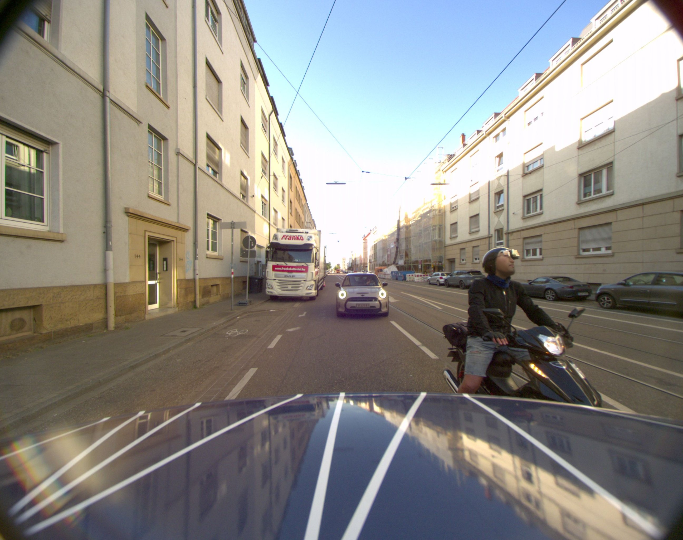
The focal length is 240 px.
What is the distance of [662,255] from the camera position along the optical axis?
10.7 m

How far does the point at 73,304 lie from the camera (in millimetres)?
4847

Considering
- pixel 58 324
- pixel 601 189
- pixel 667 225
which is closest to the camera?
pixel 58 324

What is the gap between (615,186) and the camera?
12482 millimetres

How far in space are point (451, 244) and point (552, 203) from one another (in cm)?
1350

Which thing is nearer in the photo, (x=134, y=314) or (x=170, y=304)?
(x=134, y=314)

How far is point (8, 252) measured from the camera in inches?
154

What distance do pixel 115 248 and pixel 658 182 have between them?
68.0ft

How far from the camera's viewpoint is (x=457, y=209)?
2808cm

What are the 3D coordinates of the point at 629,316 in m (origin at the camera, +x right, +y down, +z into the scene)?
(10.59, 1.62, 8.87)

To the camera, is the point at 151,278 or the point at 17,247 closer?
the point at 17,247

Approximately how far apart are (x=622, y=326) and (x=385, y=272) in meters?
38.6

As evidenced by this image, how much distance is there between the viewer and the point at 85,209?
16.8 feet

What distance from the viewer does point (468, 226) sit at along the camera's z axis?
2601 cm

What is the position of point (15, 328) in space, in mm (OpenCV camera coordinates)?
(-5594, 944, 4101)

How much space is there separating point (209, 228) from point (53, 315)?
6722 mm

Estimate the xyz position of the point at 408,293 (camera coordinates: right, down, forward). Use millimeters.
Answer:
(4539, 1443, 16541)

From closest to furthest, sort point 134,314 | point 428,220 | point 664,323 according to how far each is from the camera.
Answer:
point 134,314 < point 664,323 < point 428,220

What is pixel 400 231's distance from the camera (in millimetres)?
45166

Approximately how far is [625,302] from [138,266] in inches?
646

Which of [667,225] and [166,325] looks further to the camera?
[667,225]

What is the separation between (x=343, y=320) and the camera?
7.86 m

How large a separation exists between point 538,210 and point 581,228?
3.62 meters
